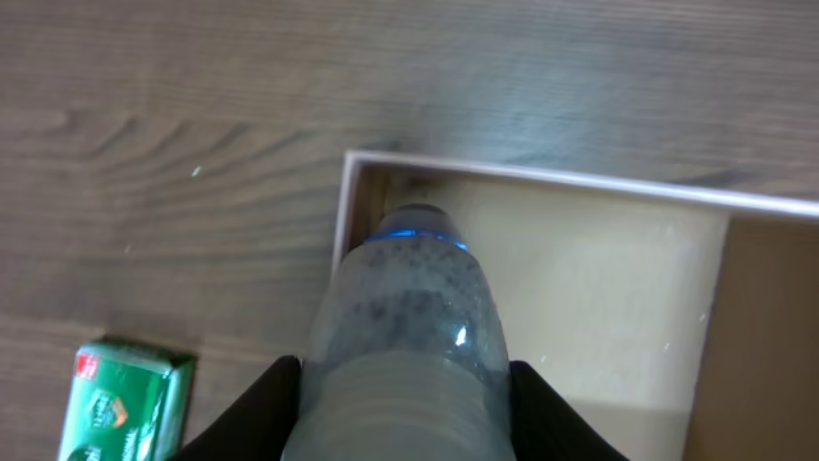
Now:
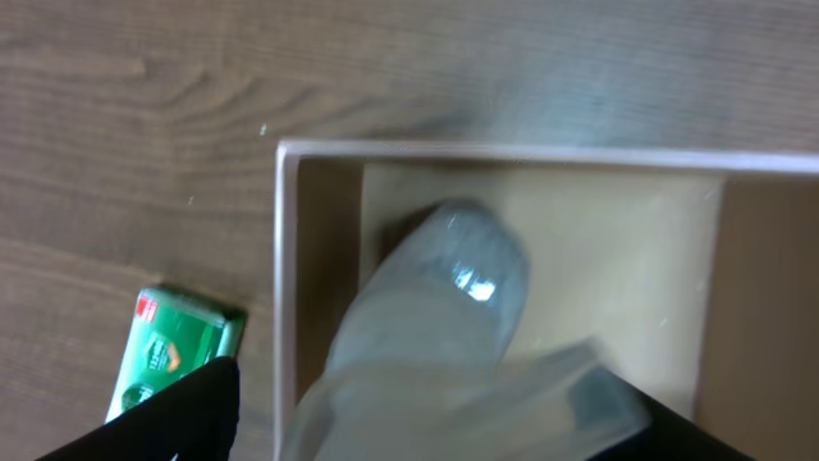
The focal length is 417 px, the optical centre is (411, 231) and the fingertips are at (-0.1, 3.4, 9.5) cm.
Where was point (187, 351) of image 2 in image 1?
[134, 404]
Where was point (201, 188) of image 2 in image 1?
[138, 235]
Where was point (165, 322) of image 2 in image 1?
[108, 376]
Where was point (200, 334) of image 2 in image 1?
[146, 385]
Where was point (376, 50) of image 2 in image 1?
[302, 84]
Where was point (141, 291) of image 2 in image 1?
[81, 347]
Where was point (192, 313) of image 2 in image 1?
[137, 363]
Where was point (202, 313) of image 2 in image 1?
[148, 362]
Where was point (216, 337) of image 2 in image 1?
[164, 386]
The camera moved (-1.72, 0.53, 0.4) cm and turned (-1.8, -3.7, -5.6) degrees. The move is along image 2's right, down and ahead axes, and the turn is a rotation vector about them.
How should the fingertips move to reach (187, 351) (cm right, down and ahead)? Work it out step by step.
In image 1: (134, 404)
Lens distortion: small
Without the rotation = (134, 404) rotated by (1.8, 3.7, 5.6) degrees = (160, 357)
Shift in x = 160 - 187 = -27 px
Pixels from centre = 160 - 411 = -251 px
Depth = (focal length * move right - pixels from centre * move ahead) / shift = (417 * (-1.72) - (-251) * 0.4) / (-27) = (-717.24 - (-100.4)) / (-27) = -616.84 / (-27) = 22.8 cm
Right of the camera = (x - centre x) * depth / focal length = (187 - 411) * 22.8 / 417 = -12.2 cm
Down from the camera = (y - centre y) * depth / focal length = (351 - 231) * 22.8 / 417 = 6.6 cm
Offset = (right, down, depth) - fingertips = (-12.2, 6.6, 22.8) - (-0.1, 3.4, 9.5) = (-12.1, 3.2, 13.3) cm
Between the fingers? no
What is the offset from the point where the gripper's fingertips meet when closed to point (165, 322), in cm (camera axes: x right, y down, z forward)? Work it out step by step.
In image 1: (108, 376)
Lens distortion: small, but the shift is too small to rely on once the turn is undone
Depth by eye: about 22.3 cm
Right of the camera = (x - centre x) * depth / focal length = (165 - 411) * 22.3 / 417 = -13.2 cm
Down from the camera = (y - centre y) * depth / focal length = (322 - 231) * 22.3 / 417 = 4.9 cm
Offset = (right, down, depth) - fingertips = (-13.2, 4.9, 22.3) - (-0.1, 3.4, 9.5) = (-13.1, 1.5, 12.8) cm
Between the fingers? no
